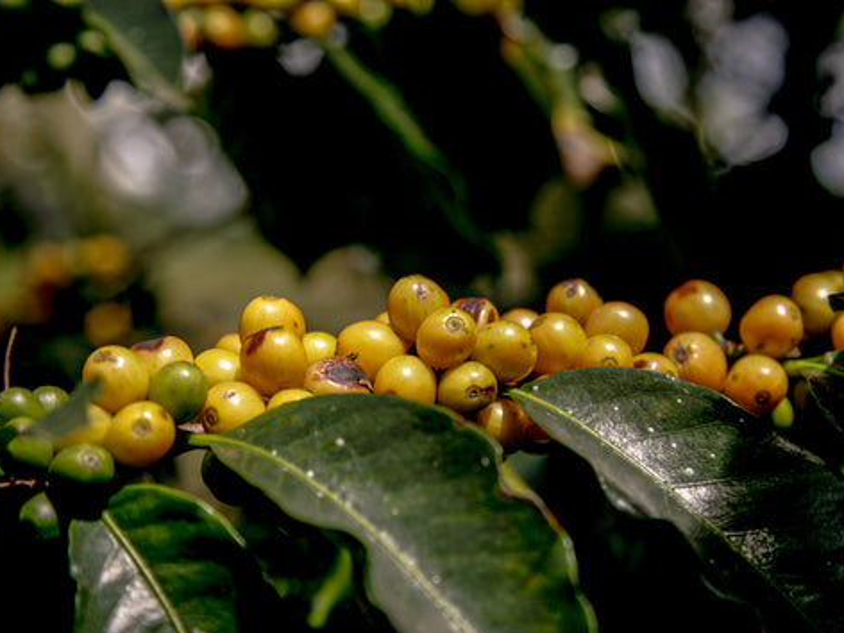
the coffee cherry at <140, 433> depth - 7.3 inches
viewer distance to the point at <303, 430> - 7.2 inches
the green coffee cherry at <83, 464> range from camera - 7.0 inches
